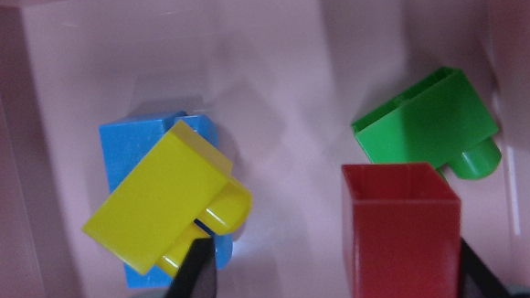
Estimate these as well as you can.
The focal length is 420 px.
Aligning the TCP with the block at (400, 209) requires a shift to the right.
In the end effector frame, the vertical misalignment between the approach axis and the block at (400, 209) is 2.4 cm up.
